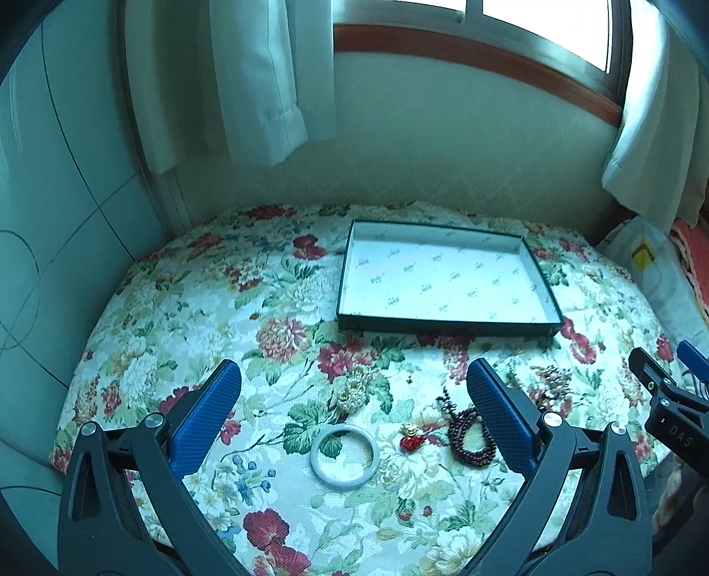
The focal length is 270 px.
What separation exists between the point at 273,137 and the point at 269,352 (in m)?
0.32

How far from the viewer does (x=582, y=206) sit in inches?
23.96

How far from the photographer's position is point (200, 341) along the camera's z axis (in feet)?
1.09

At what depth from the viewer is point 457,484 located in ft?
0.69

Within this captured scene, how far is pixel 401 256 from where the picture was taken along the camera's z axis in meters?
0.45

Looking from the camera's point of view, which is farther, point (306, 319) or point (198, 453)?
point (306, 319)

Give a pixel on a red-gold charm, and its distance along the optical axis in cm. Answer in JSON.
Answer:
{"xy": [411, 439], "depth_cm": 24.7}

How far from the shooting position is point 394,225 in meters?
0.47

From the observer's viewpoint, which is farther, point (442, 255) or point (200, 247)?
point (200, 247)

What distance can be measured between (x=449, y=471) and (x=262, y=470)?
0.20 metres

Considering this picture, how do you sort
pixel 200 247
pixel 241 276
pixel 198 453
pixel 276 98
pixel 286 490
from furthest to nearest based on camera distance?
pixel 200 247 → pixel 241 276 → pixel 276 98 → pixel 286 490 → pixel 198 453

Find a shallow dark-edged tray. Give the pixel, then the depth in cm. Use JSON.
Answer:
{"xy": [448, 326], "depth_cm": 32.6}

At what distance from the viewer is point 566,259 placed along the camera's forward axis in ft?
1.58

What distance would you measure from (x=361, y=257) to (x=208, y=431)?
15.29 inches

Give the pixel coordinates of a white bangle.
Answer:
(344, 455)

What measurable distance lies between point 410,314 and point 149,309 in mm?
425

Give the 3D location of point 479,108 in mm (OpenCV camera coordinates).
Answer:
(284, -402, 474)

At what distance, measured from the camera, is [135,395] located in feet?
0.86

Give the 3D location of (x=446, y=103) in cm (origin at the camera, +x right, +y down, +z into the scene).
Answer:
(20.4, -40.0, 47.8)

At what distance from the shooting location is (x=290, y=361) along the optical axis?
319 millimetres

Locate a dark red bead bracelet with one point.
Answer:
[470,437]
